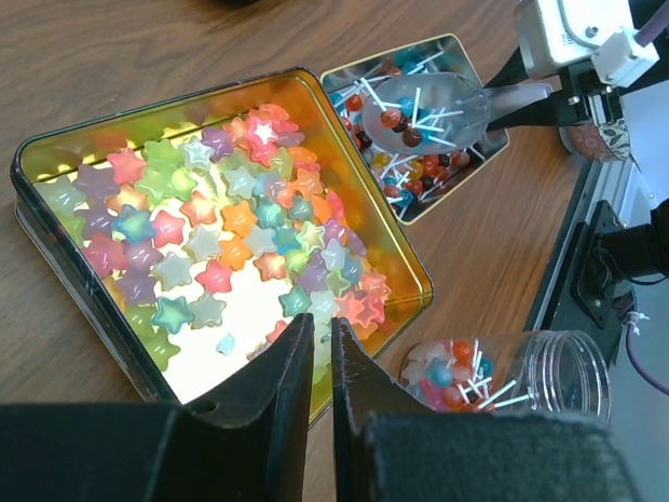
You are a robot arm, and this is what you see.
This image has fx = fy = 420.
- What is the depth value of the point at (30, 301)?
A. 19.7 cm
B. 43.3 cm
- A
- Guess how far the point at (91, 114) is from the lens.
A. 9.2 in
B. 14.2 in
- A
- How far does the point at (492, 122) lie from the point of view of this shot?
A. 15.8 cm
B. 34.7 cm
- B
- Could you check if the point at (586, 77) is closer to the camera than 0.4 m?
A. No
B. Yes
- B
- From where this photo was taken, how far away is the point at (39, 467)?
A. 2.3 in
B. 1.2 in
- B
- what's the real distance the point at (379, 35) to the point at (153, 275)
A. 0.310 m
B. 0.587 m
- A
